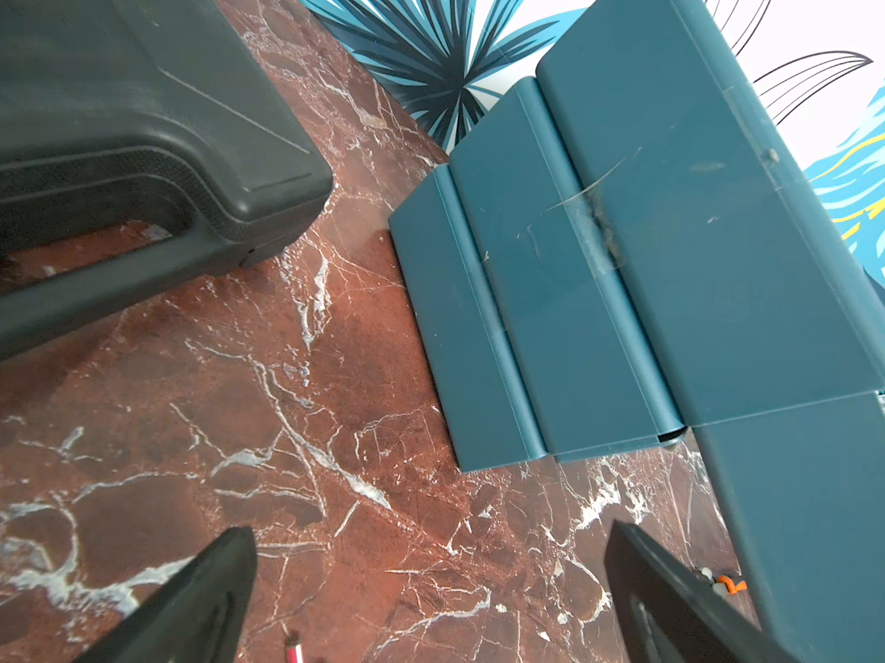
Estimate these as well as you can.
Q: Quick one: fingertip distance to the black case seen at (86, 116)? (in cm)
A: 17.8 centimeters
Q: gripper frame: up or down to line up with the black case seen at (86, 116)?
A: up
